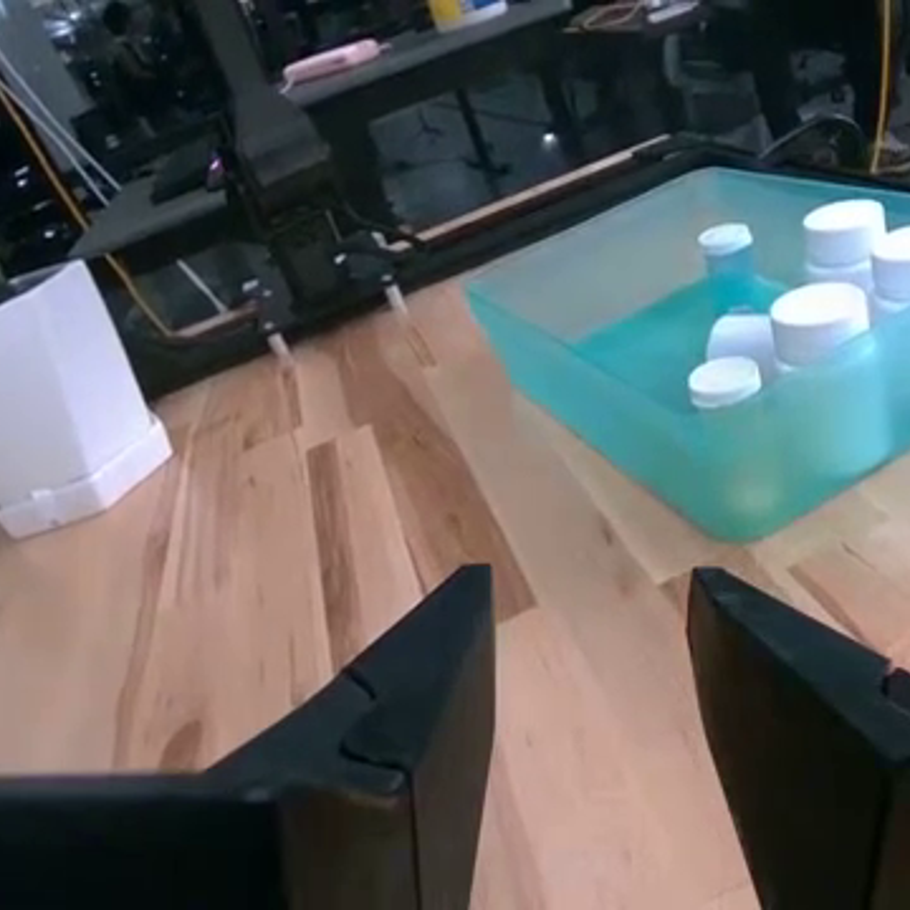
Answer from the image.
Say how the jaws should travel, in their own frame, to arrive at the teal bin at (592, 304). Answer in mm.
Right by 31 mm, down by 39 mm, forward by 440 mm

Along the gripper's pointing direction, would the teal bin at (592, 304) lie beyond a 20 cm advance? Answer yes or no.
Yes

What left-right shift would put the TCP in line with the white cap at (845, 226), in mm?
Right by 133 mm

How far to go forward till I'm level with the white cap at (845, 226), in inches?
About 11.3 in

